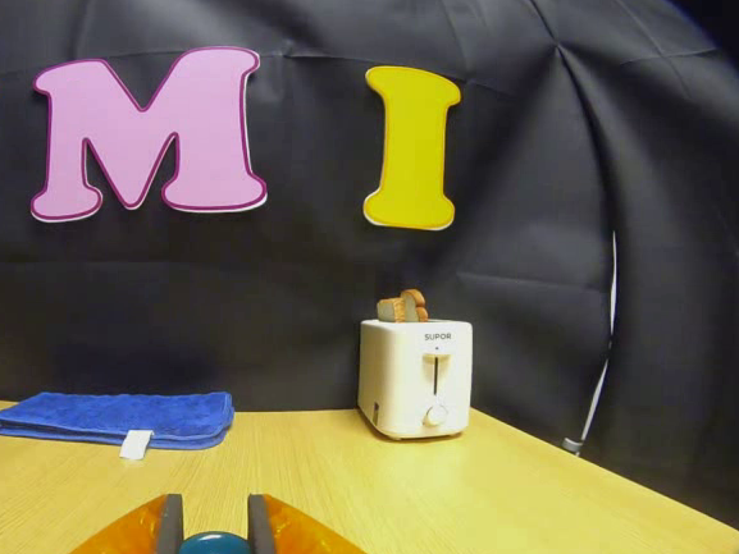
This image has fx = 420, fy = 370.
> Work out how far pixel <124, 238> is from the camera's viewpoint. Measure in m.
0.552 m.
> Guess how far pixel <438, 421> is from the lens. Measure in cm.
50.5 cm.
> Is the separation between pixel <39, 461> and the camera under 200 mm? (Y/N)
N.
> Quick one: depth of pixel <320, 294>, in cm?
66.4 cm.
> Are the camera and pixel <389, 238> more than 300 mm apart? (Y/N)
Y.
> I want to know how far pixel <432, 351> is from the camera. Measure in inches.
20.2 in.
